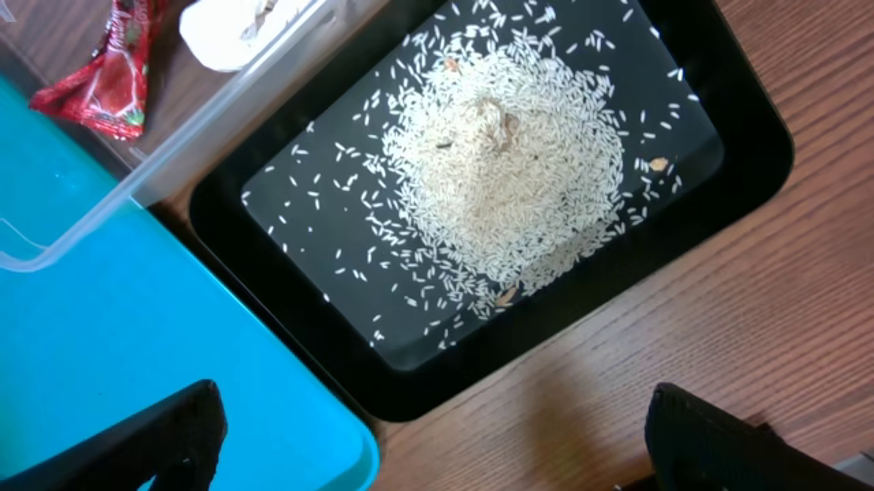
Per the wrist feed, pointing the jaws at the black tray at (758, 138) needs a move up.
